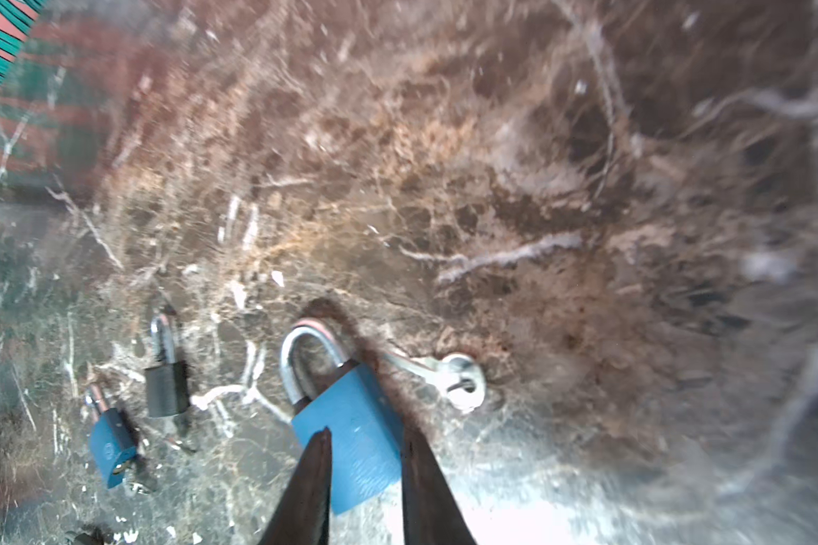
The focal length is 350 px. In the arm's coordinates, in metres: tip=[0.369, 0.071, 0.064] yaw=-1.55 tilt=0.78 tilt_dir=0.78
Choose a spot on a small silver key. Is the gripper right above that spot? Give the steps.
Small silver key: pixel (460, 384)
Where the gripper would land: (429, 397)
Error right in the image ≈ 0.012 m
Error up in the image ≈ 0.007 m
Image right, in the arm's axes = (cos(yaw), sin(yaw)) = (cos(-1.55), sin(-1.55)) = (0.021, -1.000)
Image up, in the arm's axes = (-sin(yaw), cos(yaw)) = (1.000, 0.021)
Move = error right × image right + error up × image up = 0.012 × (0.021, -1.000) + 0.007 × (1.000, 0.021) = (0.007, -0.012) m
Goal = tip + move = (0.369, 0.071) + (0.007, -0.012) = (0.376, 0.059) m
Distance to move = √(0.007² + (-0.012)²) = 0.014 m
Lined up (within 0.02 m)? 0.014 < 0.02, so yes
